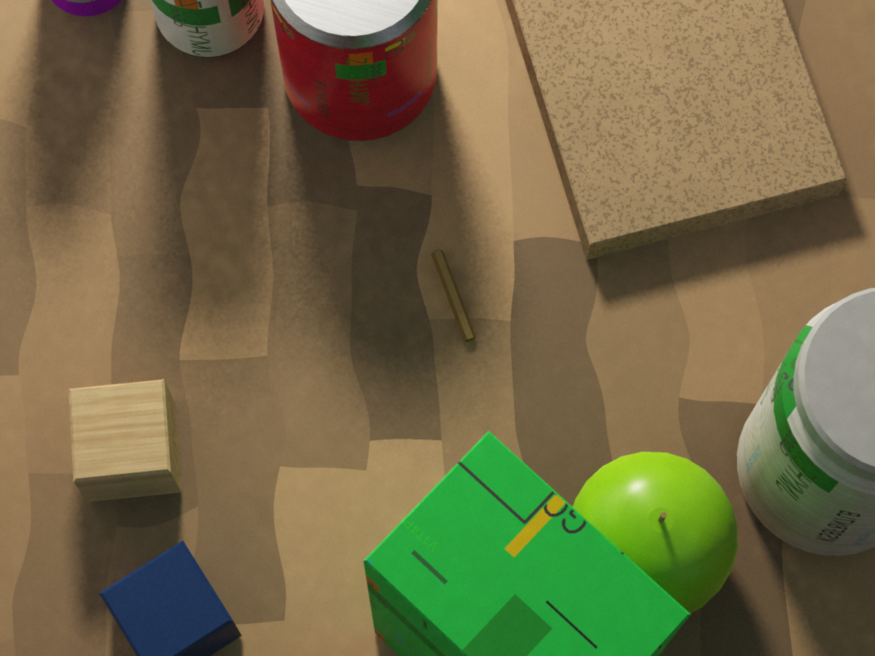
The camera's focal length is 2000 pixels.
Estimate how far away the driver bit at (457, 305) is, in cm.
97.9
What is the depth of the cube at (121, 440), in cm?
86.8
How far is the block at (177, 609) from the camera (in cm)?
82.8
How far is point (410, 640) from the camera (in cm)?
80.0
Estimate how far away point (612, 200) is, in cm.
92.3
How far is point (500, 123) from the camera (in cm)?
95.8
